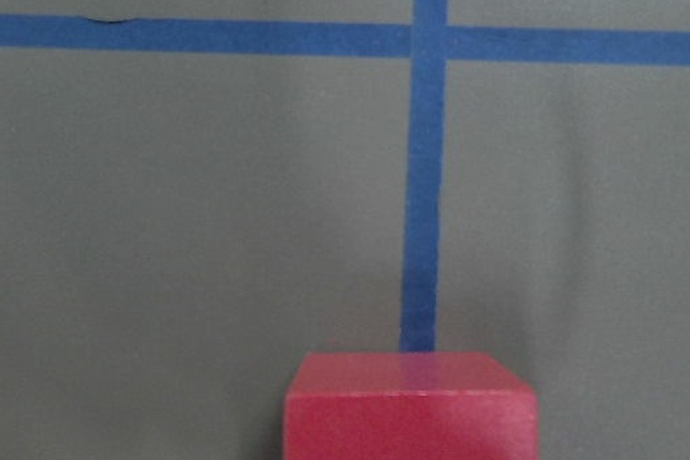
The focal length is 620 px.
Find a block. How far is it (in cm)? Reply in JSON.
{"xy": [389, 429], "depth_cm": 12.5}
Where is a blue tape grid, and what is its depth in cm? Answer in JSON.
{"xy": [428, 42], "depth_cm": 18.1}
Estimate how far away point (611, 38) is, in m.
0.178
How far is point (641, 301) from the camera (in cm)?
17.2
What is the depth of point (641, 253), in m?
0.173
